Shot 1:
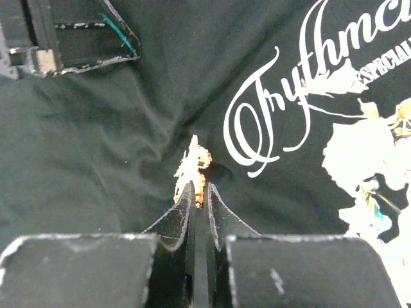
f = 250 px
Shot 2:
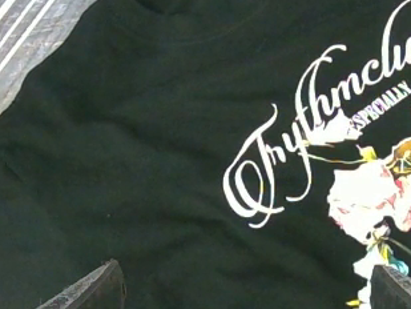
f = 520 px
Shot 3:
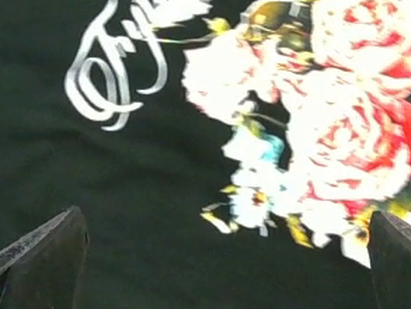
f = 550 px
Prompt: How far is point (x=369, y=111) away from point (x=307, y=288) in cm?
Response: 10.0

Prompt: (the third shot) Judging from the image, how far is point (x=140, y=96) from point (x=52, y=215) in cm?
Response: 8.8

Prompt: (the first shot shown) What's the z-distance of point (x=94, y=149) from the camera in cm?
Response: 21.6

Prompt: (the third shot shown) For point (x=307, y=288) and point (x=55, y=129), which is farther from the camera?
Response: point (x=55, y=129)

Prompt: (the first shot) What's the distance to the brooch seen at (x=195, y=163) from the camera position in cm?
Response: 15.5

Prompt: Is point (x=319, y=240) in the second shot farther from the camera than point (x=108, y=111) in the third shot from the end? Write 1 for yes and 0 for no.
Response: 1

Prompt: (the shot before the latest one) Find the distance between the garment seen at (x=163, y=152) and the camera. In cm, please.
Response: 38.9

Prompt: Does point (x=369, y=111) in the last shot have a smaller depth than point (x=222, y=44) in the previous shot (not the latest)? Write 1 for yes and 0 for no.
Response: 1

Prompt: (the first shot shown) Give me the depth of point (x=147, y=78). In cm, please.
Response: 19.6

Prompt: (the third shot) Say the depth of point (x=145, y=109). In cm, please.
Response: 32.7

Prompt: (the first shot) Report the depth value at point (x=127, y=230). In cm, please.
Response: 21.5

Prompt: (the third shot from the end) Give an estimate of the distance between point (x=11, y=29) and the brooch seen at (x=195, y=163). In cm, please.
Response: 10.7

